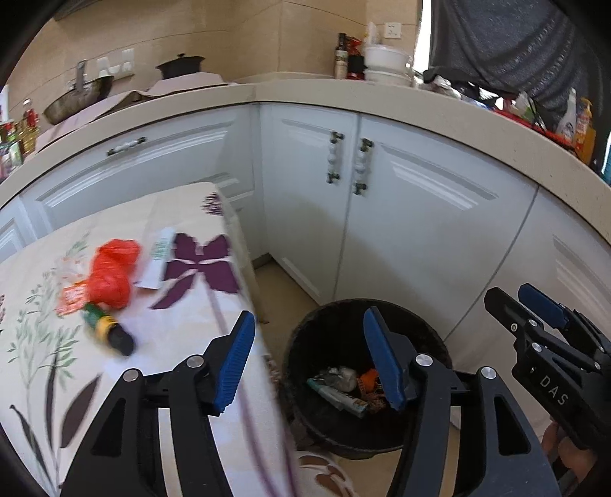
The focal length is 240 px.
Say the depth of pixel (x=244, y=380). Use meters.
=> 0.136 m
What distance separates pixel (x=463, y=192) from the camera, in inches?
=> 11.9 in
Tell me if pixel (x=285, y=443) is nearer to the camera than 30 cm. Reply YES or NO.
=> YES
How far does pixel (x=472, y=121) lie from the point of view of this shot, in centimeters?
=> 21.7 cm
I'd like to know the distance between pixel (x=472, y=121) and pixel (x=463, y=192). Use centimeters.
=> 11.9 cm
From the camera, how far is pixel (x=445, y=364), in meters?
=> 0.310 m
